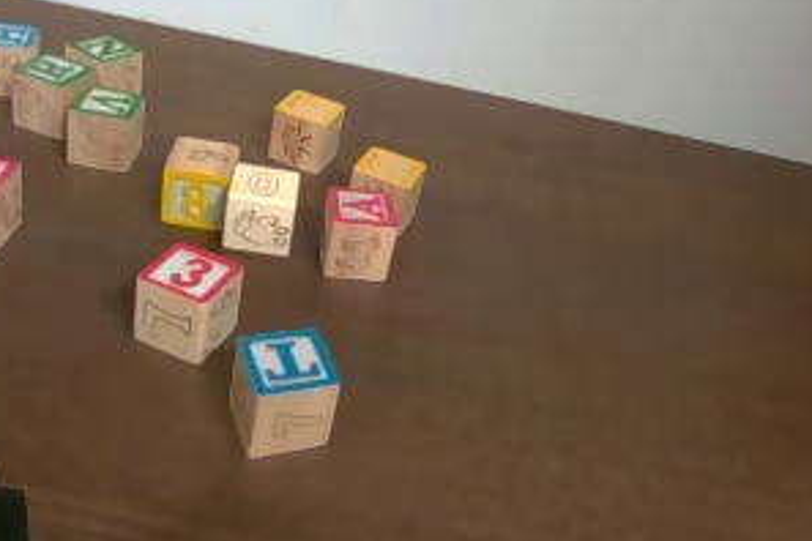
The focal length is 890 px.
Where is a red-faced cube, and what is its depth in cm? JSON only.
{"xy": [192, 282], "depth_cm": 33.2}
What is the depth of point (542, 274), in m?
0.45
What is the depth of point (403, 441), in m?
0.33
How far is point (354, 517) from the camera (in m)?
0.30
